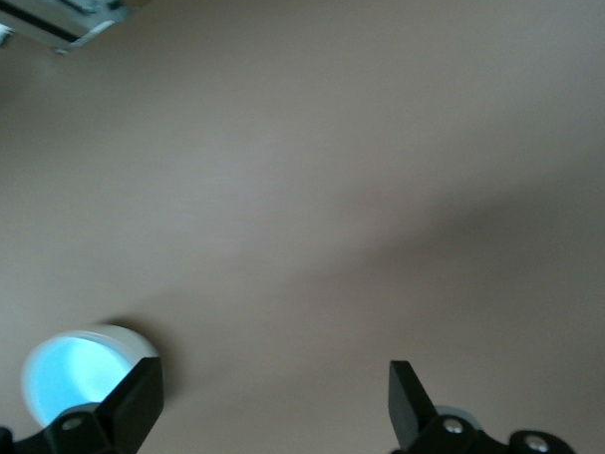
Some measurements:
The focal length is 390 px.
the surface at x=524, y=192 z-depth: 0.354 meters
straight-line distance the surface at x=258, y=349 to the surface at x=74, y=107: 0.320 meters
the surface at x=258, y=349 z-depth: 0.413 meters
